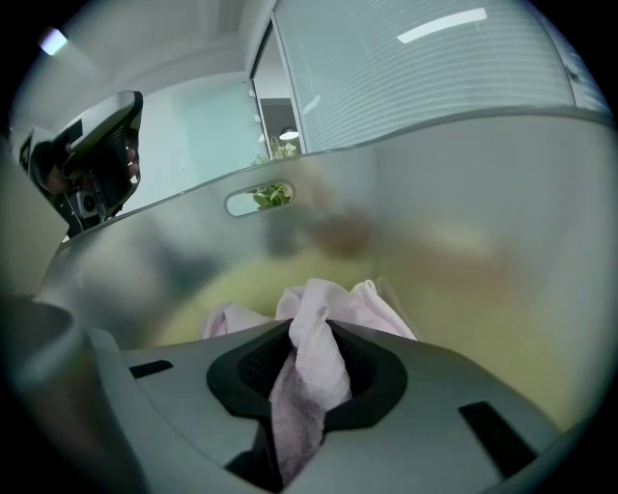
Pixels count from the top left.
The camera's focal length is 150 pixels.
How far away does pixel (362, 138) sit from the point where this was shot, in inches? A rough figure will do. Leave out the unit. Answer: 19
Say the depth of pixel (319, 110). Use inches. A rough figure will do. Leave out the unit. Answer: 23
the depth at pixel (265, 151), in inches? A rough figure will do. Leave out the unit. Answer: 60
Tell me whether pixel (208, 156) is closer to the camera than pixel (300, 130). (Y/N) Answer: N
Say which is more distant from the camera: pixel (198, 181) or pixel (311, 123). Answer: pixel (198, 181)
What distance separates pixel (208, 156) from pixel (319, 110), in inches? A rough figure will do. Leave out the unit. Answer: 54
